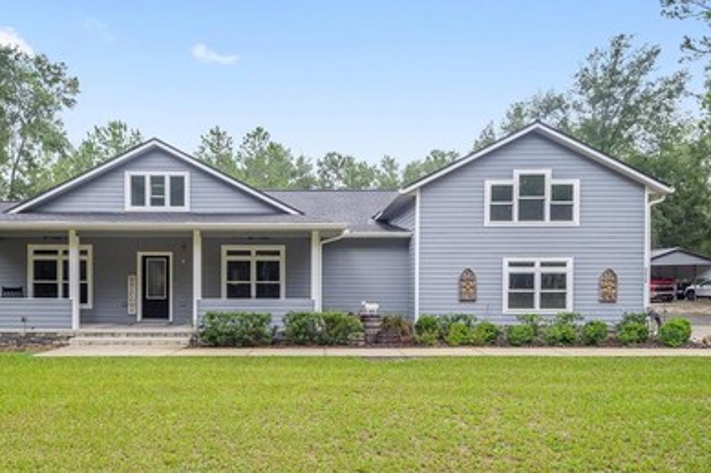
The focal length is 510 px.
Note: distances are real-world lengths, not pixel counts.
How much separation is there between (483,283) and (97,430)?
1224 centimetres

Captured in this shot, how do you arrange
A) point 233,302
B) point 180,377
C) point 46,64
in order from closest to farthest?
point 180,377, point 233,302, point 46,64

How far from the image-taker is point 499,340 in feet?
47.0

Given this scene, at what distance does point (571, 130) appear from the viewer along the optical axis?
43127 mm

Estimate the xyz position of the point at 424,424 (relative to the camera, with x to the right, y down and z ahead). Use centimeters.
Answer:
(81, 228, 609)

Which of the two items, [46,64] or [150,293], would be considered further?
[46,64]

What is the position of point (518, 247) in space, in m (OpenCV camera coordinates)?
(4.65, 0.41, 15.85)

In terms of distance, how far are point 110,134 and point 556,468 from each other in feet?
165

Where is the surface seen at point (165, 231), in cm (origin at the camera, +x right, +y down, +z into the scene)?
(-544, -14, 1400)

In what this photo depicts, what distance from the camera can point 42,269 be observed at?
15148mm

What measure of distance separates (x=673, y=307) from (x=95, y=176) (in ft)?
102

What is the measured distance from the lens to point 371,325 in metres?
13.8

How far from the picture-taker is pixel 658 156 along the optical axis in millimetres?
42760

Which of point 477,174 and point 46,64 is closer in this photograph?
point 477,174

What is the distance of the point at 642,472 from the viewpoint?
16.1 feet

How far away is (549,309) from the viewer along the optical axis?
51.7 ft

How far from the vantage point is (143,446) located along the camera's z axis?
4.97 metres

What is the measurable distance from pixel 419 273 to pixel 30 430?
11.6 m

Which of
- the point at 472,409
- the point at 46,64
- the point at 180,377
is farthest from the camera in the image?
the point at 46,64

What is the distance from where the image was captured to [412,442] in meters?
5.42

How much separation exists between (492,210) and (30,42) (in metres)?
31.8

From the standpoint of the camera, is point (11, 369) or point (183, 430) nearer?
point (183, 430)

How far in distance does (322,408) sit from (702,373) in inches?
289
